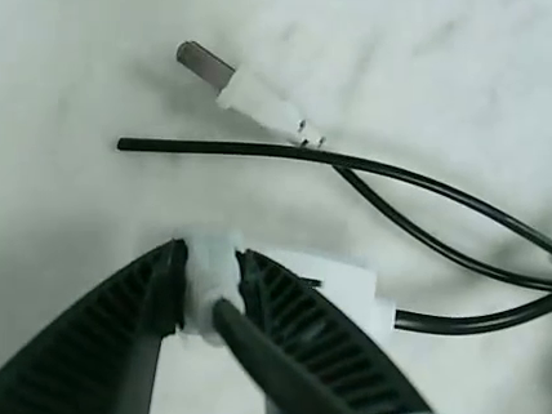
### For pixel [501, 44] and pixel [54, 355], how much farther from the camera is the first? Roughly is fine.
That's about 10 centimeters.

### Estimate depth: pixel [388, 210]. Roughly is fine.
That's 18 centimeters.

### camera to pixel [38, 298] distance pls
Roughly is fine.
Maybe 17 centimeters.

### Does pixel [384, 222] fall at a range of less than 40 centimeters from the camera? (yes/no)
yes

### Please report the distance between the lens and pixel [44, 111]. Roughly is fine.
18 centimeters from the camera.

